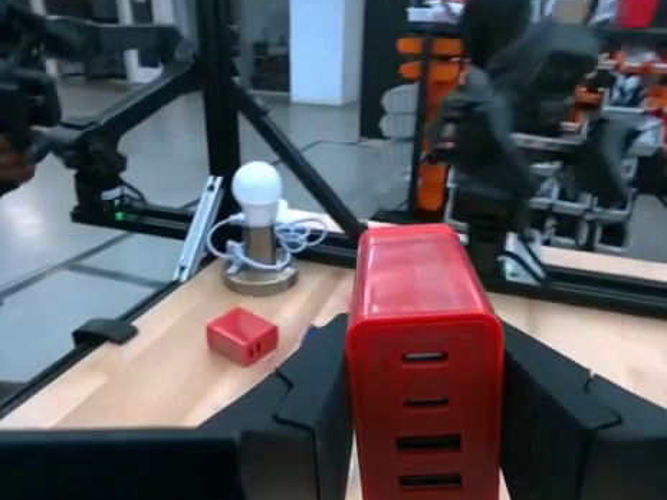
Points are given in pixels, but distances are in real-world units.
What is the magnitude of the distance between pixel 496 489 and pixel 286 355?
0.392m

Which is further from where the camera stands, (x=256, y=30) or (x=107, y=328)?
(x=256, y=30)

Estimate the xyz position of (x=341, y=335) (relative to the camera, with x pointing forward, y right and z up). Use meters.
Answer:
(0.092, 0.002, -0.017)

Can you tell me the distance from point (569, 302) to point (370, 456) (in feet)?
1.821

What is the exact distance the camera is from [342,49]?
4.972m

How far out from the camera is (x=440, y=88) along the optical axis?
235.6 cm

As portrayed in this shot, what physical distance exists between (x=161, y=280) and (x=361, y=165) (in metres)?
2.002

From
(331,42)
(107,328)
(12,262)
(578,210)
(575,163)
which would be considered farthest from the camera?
(331,42)

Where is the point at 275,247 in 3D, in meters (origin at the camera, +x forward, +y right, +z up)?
(0.592, -0.071, 0.003)

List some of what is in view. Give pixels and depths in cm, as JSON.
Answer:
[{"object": "red charger block", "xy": [424, 358], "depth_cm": 7.9}]

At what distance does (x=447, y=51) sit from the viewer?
2.244m

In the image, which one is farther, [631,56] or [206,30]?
[631,56]

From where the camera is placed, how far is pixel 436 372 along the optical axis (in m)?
0.079

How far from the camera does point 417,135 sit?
100.37 inches

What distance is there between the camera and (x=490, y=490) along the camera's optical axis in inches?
3.35

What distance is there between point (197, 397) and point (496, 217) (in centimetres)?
38.2

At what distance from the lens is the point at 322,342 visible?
0.088 metres

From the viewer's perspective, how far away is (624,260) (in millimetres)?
652
